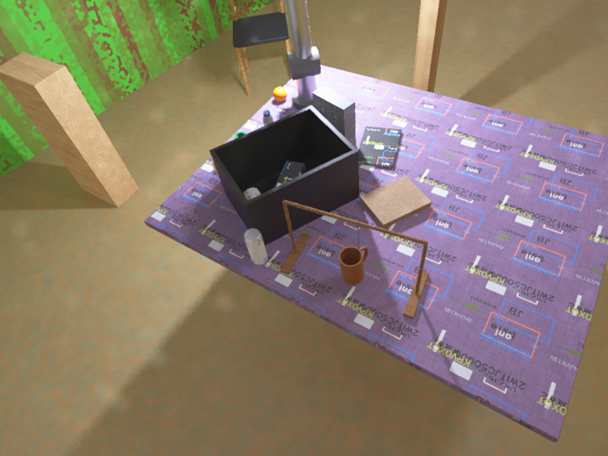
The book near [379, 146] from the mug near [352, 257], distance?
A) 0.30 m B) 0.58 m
B

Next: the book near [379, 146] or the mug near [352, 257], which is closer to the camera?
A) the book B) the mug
B

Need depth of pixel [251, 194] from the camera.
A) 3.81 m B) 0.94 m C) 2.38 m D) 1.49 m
D

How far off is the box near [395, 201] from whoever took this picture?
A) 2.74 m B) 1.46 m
B

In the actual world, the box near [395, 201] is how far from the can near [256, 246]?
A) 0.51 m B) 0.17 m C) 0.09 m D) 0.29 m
A

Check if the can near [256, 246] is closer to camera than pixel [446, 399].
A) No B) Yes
B

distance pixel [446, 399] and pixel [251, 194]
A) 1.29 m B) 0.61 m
A

